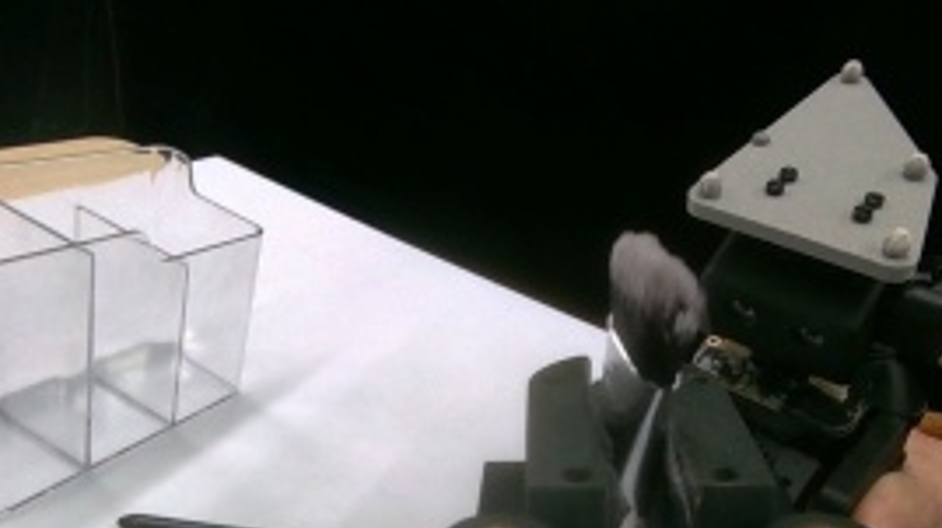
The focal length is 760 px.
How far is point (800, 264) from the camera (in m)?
0.178
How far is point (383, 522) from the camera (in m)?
0.322
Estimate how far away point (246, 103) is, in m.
1.086
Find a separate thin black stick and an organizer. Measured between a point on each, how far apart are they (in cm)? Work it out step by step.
Separate thin black stick: at (141, 522), depth ~ 27.6 cm
Organizer: at (43, 277), depth ~ 23.4 cm
Gap across the image ~ 8.5 cm
Depth gap = 27.6 - 23.4 = 4.2 cm
Straight-line distance = sqrt(gap across the image**2 + depth gap**2) = sqrt(8.5**2 + 4.2**2) = 9.5 cm
